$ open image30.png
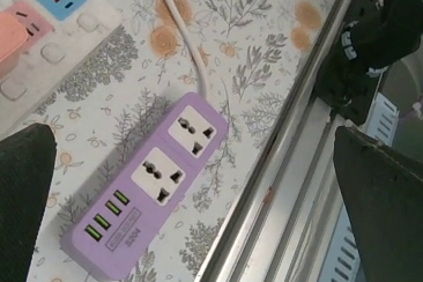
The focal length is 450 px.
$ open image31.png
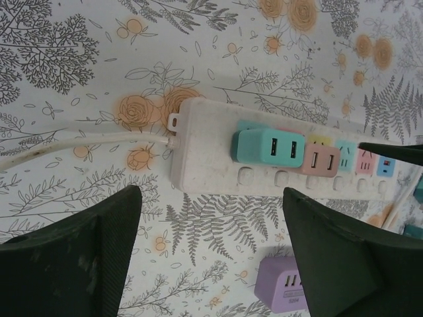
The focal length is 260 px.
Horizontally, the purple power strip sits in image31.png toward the right.
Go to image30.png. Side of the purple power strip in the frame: left.
